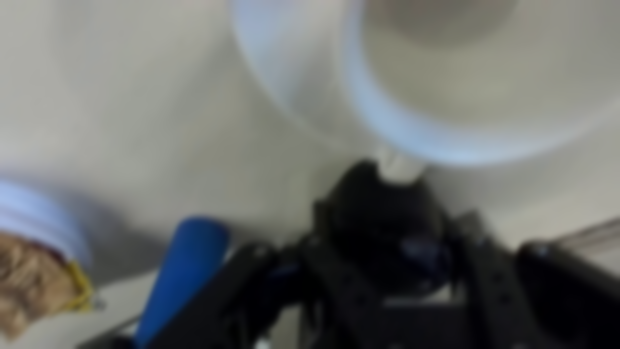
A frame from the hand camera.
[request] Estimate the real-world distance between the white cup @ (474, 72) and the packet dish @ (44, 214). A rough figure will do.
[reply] 193 millimeters
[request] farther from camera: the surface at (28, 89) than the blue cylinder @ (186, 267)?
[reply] Nope
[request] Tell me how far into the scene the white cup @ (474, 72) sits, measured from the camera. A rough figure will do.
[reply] 97 millimeters
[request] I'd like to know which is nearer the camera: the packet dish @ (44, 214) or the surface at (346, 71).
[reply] The surface at (346, 71)
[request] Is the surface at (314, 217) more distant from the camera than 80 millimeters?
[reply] Yep
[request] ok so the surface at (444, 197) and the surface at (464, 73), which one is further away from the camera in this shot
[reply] The surface at (444, 197)
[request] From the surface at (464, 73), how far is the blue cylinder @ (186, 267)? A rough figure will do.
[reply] 141 millimeters
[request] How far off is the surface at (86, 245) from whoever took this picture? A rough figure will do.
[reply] 190 millimeters
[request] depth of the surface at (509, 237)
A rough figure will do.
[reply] 191 millimeters
